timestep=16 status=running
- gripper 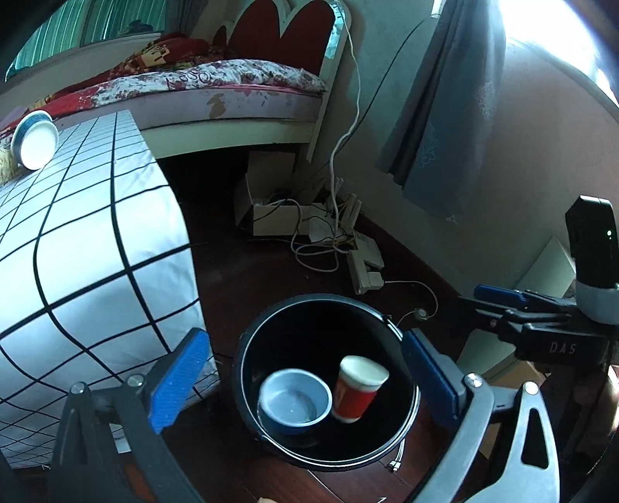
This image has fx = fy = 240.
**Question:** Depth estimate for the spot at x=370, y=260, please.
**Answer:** Approx. 75 cm.

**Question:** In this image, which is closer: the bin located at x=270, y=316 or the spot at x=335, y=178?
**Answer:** The bin located at x=270, y=316.

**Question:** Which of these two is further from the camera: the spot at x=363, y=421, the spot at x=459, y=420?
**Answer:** The spot at x=363, y=421.

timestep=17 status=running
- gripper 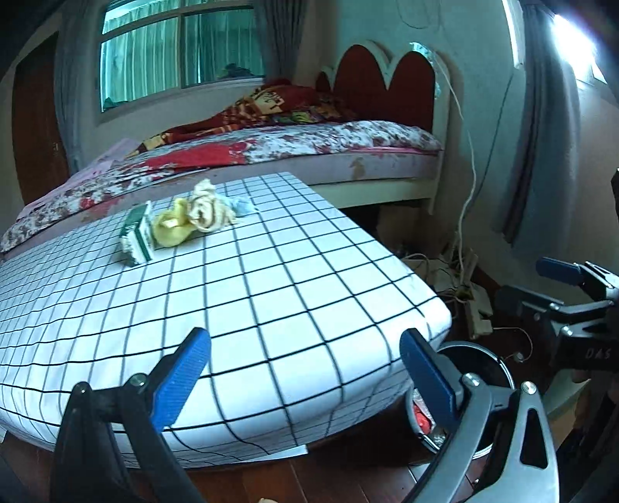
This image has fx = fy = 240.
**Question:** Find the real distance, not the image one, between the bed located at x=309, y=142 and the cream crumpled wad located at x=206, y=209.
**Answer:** Approx. 48 cm.

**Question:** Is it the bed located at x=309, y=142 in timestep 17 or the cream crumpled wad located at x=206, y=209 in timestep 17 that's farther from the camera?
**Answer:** The bed.

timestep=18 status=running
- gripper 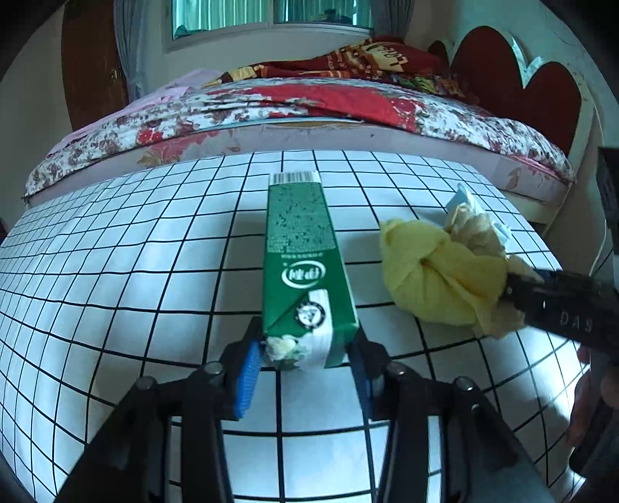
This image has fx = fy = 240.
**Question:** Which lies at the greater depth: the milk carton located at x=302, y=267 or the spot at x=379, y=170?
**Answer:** The spot at x=379, y=170.

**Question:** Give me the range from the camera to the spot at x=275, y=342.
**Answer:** Approx. 9 cm.

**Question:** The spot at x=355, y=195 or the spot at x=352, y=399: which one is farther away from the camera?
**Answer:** The spot at x=355, y=195.

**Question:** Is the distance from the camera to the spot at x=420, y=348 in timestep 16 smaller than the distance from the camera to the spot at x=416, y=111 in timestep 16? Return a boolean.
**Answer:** True

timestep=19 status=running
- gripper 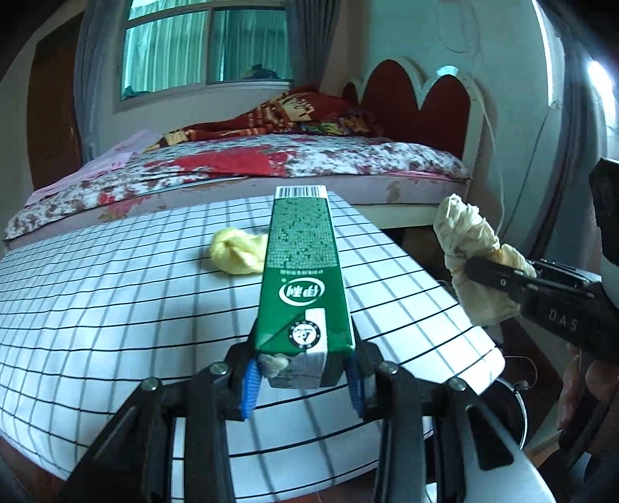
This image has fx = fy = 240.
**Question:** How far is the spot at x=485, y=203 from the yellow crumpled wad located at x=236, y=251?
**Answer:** Approx. 102 cm.

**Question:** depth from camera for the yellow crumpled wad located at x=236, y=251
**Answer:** Approx. 27 cm.

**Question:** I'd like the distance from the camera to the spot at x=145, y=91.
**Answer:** Approx. 124 cm.

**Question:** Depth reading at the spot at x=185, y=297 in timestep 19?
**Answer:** Approx. 26 cm.

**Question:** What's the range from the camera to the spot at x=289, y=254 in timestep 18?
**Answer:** Approx. 11 cm.

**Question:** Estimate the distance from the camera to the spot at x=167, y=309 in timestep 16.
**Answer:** Approx. 11 cm.

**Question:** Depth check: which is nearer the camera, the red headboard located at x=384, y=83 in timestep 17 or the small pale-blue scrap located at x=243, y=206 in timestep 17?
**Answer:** The small pale-blue scrap.

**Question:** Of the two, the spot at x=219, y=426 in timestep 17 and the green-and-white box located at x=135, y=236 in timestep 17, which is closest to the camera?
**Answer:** The spot at x=219, y=426 in timestep 17.

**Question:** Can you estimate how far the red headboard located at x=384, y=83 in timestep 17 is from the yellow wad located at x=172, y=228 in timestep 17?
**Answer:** Approx. 127 cm.

